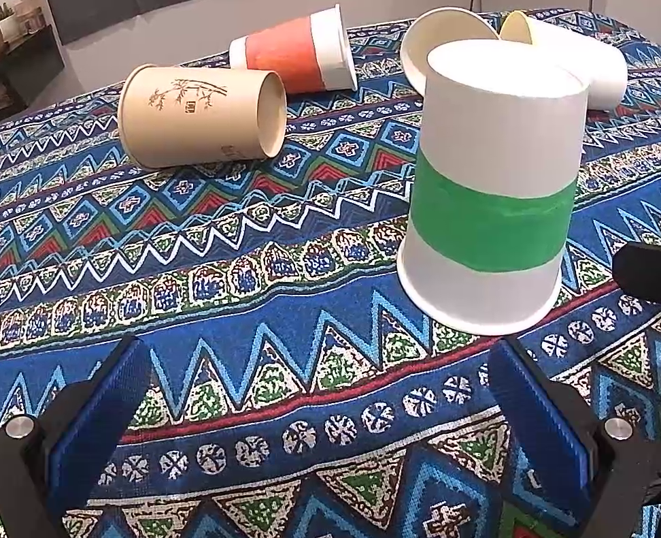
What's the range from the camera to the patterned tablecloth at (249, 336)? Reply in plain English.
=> The patterned tablecloth at (249, 336) sits about 6.4 inches away.
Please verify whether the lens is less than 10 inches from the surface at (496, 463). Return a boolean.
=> True
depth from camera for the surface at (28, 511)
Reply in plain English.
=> Approximately 1.7 inches.
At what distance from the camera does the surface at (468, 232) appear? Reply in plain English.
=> 5.1 inches or so.
